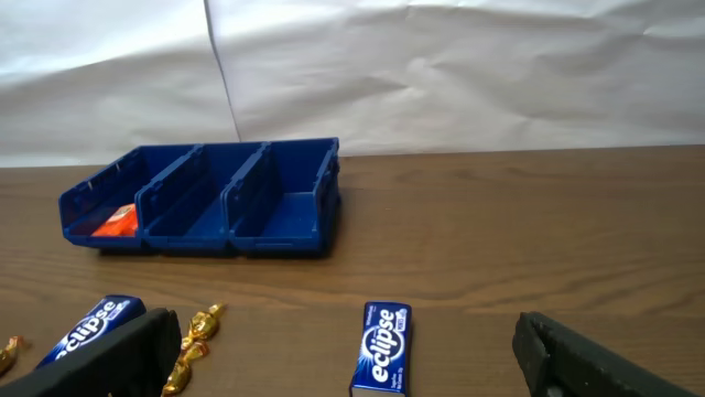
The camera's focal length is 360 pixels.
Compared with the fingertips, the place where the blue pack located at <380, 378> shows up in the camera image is lower.
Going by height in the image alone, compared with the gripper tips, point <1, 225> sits higher.
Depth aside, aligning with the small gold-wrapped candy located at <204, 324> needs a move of 130 millimetres to the left and 168 millimetres down.
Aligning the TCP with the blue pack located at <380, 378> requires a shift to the right.
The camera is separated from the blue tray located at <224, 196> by 370 millimetres.
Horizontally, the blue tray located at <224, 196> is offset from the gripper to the left.
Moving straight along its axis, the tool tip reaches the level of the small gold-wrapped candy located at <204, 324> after 148 millimetres.
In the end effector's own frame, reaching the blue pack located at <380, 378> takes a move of 18 millimetres to the right, 145 millimetres down and 83 millimetres forward.
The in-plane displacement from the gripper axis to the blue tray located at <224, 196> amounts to 135 millimetres to the left and 97 millimetres down.
